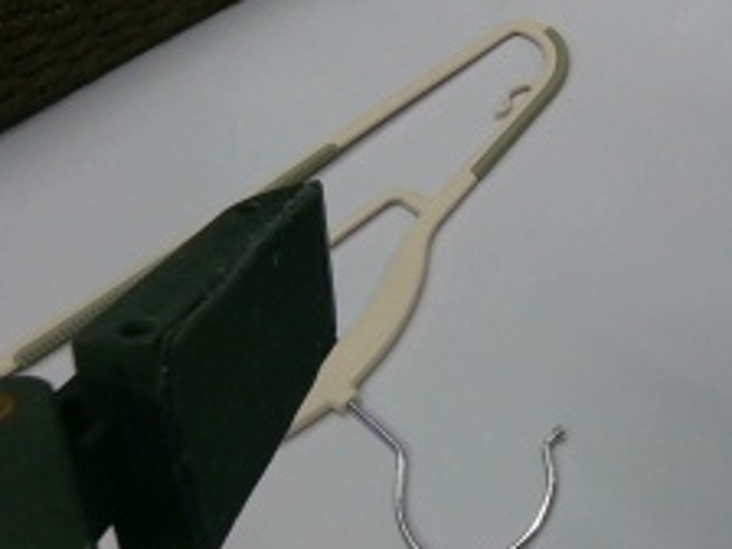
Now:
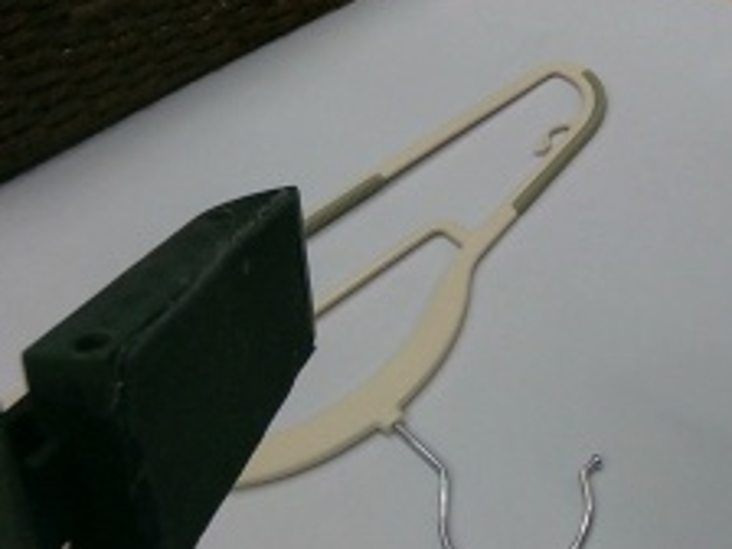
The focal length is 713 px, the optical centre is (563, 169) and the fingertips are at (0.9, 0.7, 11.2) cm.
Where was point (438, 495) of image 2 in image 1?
[394, 475]
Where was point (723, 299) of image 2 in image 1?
[691, 259]
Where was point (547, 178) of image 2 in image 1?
[507, 141]
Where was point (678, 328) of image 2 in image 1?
[644, 291]
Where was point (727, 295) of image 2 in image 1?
[695, 256]
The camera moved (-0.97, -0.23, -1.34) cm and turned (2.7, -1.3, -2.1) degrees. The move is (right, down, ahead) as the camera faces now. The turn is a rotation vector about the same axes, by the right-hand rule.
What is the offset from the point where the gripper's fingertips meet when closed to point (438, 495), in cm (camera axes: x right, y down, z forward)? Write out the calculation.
In image 1: (394, 475)
Lens distortion: small
Corrected for the turn = (394, 475) rotated by (-2.7, 1.3, 2.1) degrees = (396, 508)
Disparity in x = 396 - 438 = -42 px
Pixels from centre = 396 - 563 = -167 px
Depth = (focal length · move right - pixels from centre · move ahead) / disparity = (713 · (-0.97) - (-167) · (-1.34)) / (-42) = (-691.61 - 223.78) / (-42) = -915.39 / (-42) = 21.8 cm
Right of the camera = (x - centre x) · depth / focal length = (438 - 563) · 21.8 / 713 = -3.8 cm
Down from the camera = (y - centre y) · depth / focal length = (495 - 169) · 21.8 / 713 = 10.0 cm
From the fingertips = (right, down, depth) - fingertips = (-3.8, 10.0, 21.8) - (0.9, 0.7, 11.2) = (-4.7, 9.3, 10.6) cm
Between the fingers? no
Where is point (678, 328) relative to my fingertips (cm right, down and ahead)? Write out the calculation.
In image 1: (644, 291)
Lens distortion: small
Corrected for the turn = (644, 291) rotated by (-2.7, 1.3, 2.1) degrees = (656, 330)
Disparity in x = 656 - 678 = -22 px
Pixels from centre = 656 - 563 = 93 px
Depth = (focal length · move right - pixels from centre · move ahead) / disparity = (713 · (-0.97) - 93 · (-1.34)) / (-22) = (-691.61 - (-124.62)) / (-22) = -566.99 / (-22) = 25.8 cm
Right of the camera = (x - centre x) · depth / focal length = (678 - 563) · 25.8 / 713 = 4.2 cm
Down from the camera = (y - centre y) · depth / focal length = (328 - 169) · 25.8 / 713 = 5.8 cm
From the fingertips = (right, down, depth) - fingertips = (4.2, 5.8, 25.8) - (0.9, 0.7, 11.2) = (3.3, 5.1, 14.6) cm
Between the fingers? no
